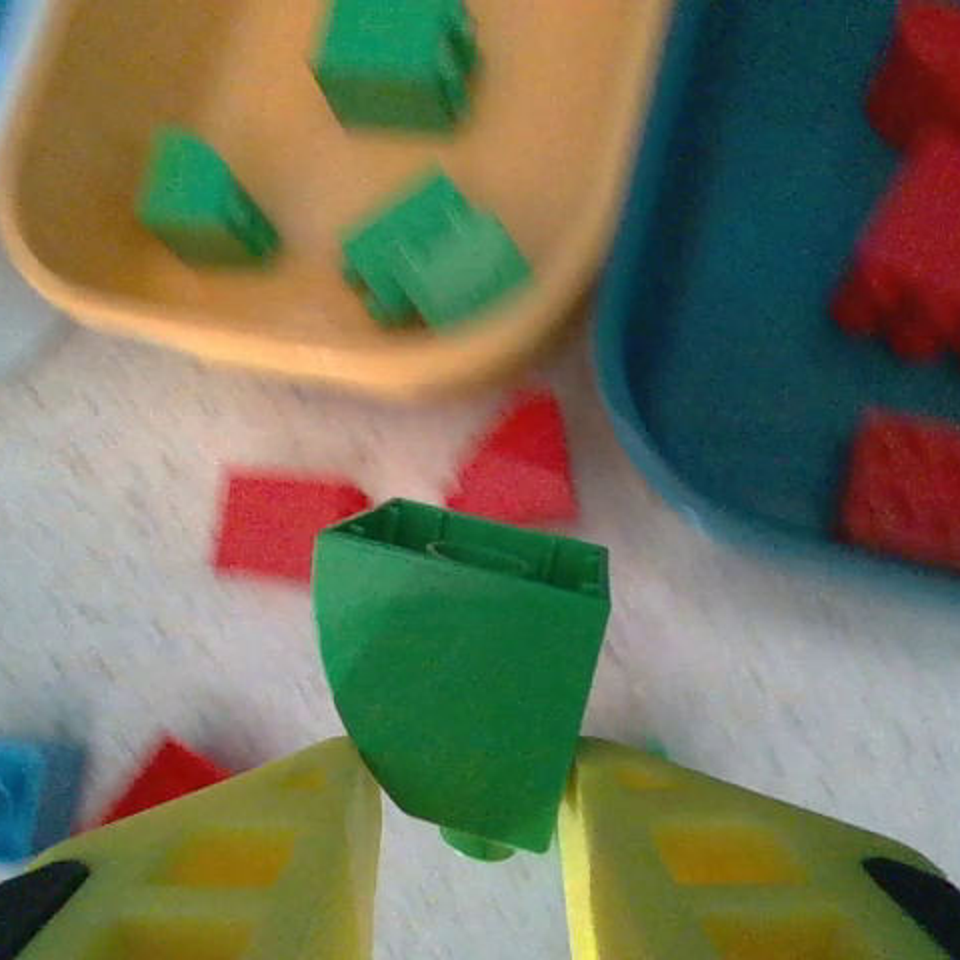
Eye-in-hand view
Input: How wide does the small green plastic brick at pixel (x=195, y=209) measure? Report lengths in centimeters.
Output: 2.9
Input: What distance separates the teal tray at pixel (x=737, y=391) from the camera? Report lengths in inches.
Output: 8.6
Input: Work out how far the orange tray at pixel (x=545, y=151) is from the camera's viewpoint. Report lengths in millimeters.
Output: 243
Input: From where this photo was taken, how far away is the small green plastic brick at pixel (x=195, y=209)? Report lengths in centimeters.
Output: 22.7
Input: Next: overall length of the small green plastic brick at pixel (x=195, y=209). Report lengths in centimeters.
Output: 4.1
